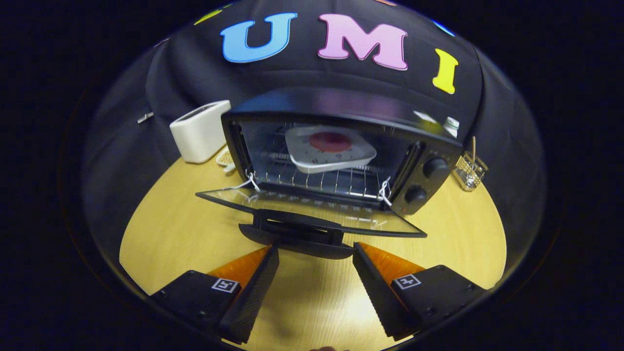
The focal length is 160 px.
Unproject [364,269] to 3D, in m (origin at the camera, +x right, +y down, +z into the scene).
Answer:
(0.038, 0.079, 0.105)

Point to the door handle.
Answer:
[297,235]

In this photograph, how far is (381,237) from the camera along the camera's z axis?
243mm

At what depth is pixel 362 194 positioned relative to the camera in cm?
25.6

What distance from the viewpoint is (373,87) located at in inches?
20.19

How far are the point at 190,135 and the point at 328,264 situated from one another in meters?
0.469

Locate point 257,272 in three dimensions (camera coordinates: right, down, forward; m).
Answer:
(-0.041, 0.073, 0.090)

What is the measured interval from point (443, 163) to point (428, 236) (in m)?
0.174

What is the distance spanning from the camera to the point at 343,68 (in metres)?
0.459

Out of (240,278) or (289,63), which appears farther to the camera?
(289,63)

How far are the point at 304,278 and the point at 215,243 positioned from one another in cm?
16.6

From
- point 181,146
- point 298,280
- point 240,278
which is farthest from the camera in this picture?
point 181,146

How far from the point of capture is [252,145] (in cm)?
25.2

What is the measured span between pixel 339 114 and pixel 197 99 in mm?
755

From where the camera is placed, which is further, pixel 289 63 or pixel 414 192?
pixel 289 63

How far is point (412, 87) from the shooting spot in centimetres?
48.0

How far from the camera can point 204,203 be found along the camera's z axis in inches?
11.02

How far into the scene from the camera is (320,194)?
0.269 meters
